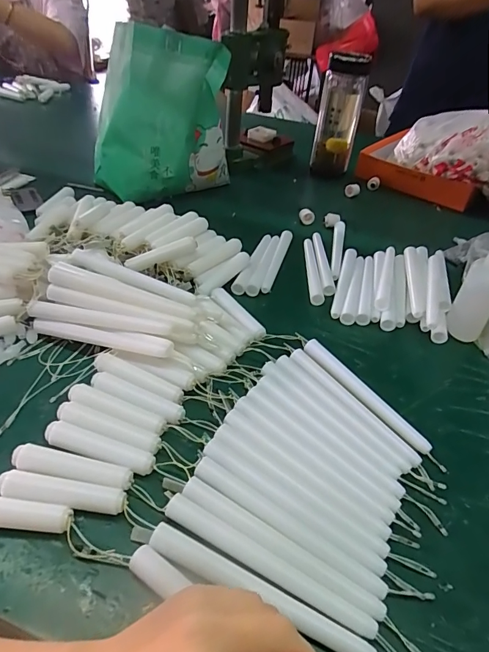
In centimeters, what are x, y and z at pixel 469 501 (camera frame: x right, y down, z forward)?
(17.7, 13.7, 32.7)

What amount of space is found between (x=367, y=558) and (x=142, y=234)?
43.4cm

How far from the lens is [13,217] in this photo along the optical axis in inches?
22.79

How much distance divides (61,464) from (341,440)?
225 mm

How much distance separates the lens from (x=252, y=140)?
0.85 meters

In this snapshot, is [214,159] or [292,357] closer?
[292,357]

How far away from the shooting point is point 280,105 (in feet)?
6.12

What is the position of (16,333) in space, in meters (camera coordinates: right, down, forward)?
(-0.237, 0.007, 0.433)

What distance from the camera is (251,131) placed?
86.0 centimetres

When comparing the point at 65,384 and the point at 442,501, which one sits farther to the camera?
the point at 65,384

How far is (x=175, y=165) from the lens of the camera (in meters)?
0.67

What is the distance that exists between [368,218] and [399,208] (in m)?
0.09

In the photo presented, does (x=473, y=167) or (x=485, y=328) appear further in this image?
(x=473, y=167)

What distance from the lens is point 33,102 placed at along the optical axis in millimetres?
1159

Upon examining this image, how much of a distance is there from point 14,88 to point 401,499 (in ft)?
4.64

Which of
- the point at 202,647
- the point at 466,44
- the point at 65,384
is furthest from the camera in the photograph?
the point at 466,44

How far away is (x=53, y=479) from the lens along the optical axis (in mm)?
306

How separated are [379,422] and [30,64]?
1.64 m

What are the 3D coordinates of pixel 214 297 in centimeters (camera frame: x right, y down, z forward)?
(-3.5, -3.3, 48.7)

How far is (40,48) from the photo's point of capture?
4.285 feet

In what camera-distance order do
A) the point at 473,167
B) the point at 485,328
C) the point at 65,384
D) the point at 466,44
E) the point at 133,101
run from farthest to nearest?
the point at 466,44 > the point at 473,167 > the point at 133,101 > the point at 485,328 > the point at 65,384

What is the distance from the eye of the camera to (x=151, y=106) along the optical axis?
621 mm

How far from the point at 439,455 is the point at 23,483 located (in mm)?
330
